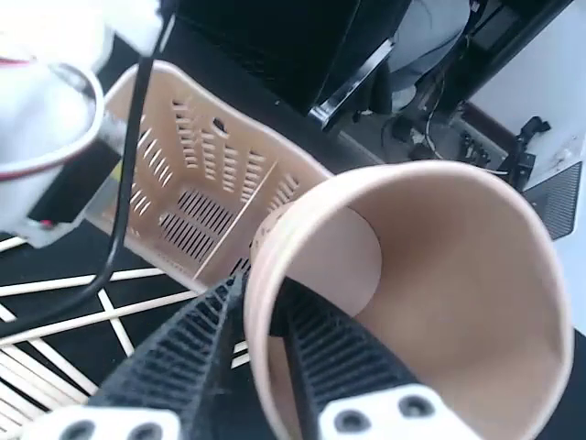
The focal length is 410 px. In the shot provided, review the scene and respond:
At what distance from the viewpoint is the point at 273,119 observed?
410 millimetres

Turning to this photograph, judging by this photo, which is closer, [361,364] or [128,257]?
[361,364]

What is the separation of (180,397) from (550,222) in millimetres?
1310

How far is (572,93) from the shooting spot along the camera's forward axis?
140.9 cm

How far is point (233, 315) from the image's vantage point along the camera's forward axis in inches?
4.53

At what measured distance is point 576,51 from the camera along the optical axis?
134.8cm

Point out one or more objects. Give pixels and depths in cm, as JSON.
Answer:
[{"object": "white wall", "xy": [548, 87], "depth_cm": 146.3}]

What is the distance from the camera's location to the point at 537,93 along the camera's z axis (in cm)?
150.5

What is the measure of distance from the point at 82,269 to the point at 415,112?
155.0cm

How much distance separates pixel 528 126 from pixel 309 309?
66.61 inches

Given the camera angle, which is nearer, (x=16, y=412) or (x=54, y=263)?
(x=16, y=412)

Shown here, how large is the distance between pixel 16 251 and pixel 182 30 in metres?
0.255

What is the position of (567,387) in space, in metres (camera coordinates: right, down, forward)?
(0.269, 0.165, 0.400)

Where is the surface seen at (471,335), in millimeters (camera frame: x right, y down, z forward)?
(64, 42, 147)

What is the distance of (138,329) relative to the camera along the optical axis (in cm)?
28.9

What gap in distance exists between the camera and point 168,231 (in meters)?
0.329

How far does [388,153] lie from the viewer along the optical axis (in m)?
1.522

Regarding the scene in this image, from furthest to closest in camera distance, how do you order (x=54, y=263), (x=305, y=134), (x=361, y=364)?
(x=305, y=134)
(x=54, y=263)
(x=361, y=364)
